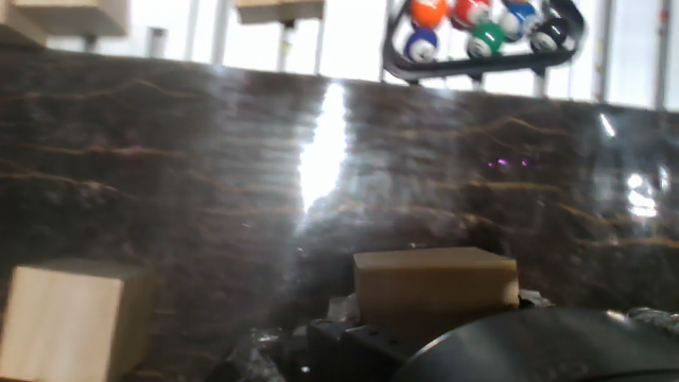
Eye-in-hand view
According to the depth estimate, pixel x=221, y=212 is 32.7 centimeters from the camera.
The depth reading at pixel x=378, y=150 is 33.4 centimeters.
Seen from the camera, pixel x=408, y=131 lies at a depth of 33.6 centimeters.
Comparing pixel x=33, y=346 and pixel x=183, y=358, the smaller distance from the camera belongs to pixel x=33, y=346.
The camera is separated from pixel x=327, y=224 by 33.0 centimeters.
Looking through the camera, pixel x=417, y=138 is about 33.6 centimeters away.
